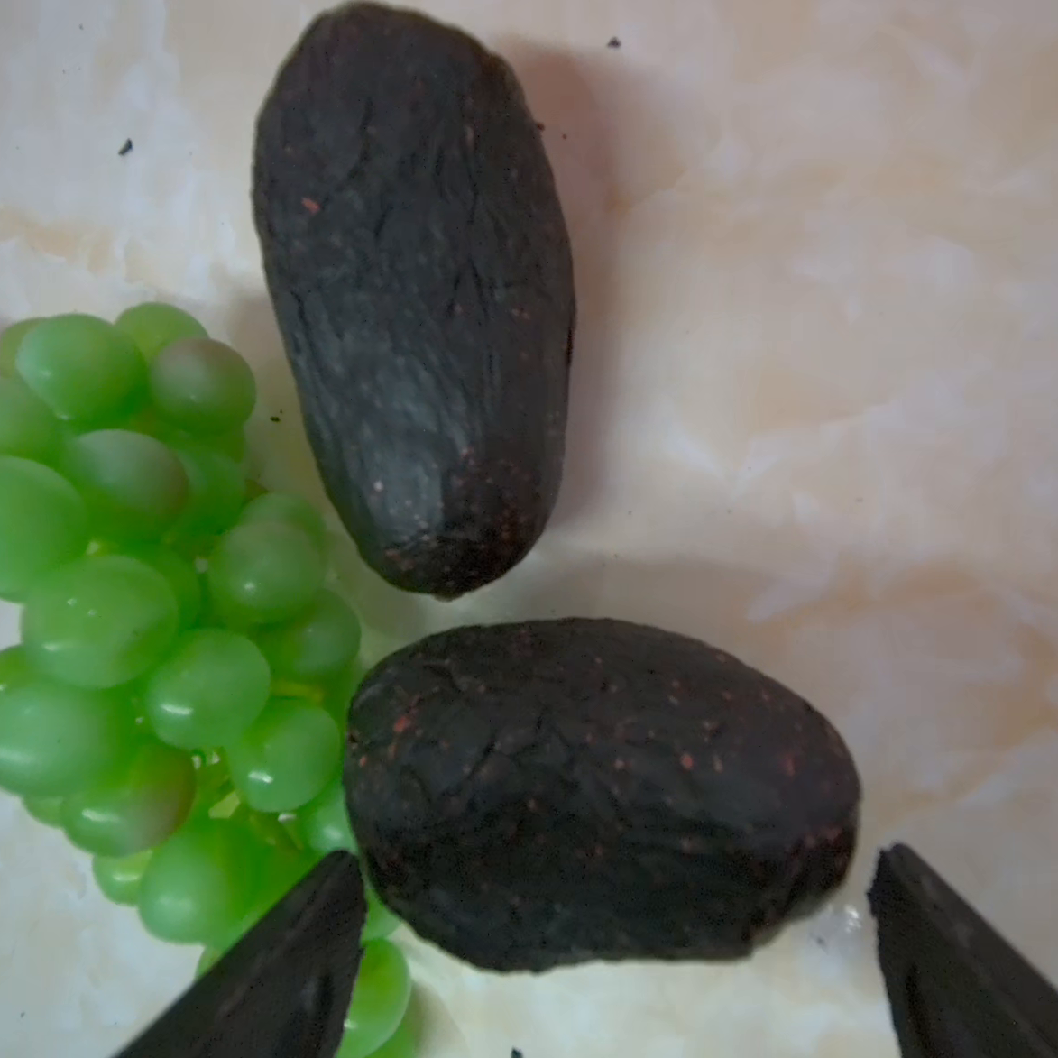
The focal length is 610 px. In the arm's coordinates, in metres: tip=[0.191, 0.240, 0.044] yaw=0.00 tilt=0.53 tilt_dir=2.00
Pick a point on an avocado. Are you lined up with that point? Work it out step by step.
Avocado: pixel (596, 791)
Going straight down, the gripper lands at: (606, 878)
Error right in the image ≈ 0.002 m
Error up in the image ≈ 0.017 m
Image right, in the arm's axes = (cos(yaw), sin(yaw)) = (cos(0.00), sin(0.00)) = (1.000, 0.000)
Image up, in the arm's axes = (-sin(yaw), cos(yaw)) = (0.000, 1.000)
Move = error right × image right + error up × image up = 0.002 × (1.000, 0.000) + 0.017 × (0.000, 1.000) = (0.002, 0.017) m
Target = tip + move = (0.191, 0.240) + (0.002, 0.017) = (0.193, 0.257) m
Length of the move = √(0.002² + 0.017²) = 0.017 m
Lined up (within 0.02 m)? 0.017 < 0.02, so yes
